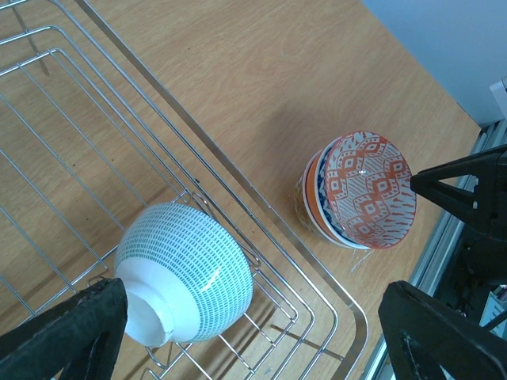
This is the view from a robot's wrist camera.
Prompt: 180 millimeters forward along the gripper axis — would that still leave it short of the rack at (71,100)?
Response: Yes

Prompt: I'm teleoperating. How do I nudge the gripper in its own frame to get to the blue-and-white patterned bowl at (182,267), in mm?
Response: 45 millimeters to the left, 59 millimeters down, 83 millimeters forward

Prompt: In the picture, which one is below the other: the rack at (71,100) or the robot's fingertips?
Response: The robot's fingertips

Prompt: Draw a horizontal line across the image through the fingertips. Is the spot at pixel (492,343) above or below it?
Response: Below

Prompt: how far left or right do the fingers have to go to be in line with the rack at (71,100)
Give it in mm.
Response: 193 millimeters to the left

